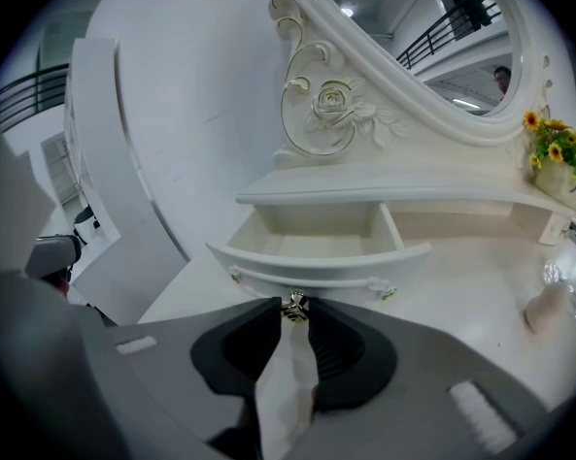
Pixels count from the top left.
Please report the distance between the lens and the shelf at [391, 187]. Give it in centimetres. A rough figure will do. The shelf at [391, 187] sits about 11 cm away.
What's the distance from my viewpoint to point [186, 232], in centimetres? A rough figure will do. 71 cm from the camera.
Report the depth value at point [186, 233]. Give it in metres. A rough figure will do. Somewhere near 0.71 m.
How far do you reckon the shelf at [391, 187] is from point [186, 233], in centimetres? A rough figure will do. Somewhere around 87 cm.
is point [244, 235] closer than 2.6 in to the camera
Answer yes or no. No
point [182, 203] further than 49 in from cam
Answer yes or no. No
